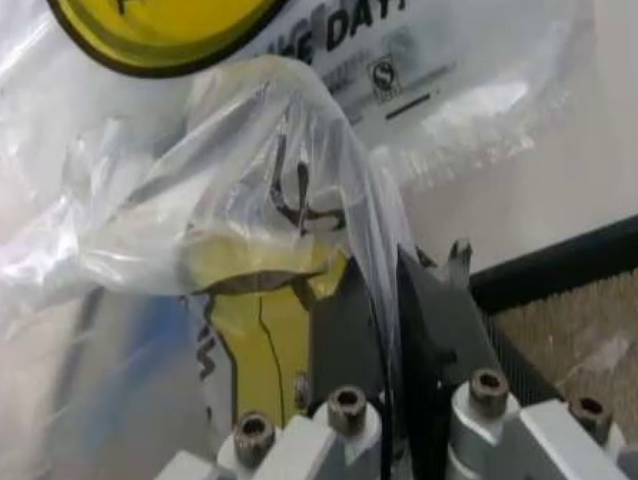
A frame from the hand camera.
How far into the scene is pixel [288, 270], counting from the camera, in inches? 6.0
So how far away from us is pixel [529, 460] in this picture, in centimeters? 7.2
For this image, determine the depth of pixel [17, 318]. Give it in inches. 7.9
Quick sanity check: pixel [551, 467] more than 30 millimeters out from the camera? Yes
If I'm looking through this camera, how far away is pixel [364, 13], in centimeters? 28.6
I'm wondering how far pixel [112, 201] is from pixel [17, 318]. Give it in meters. 0.061
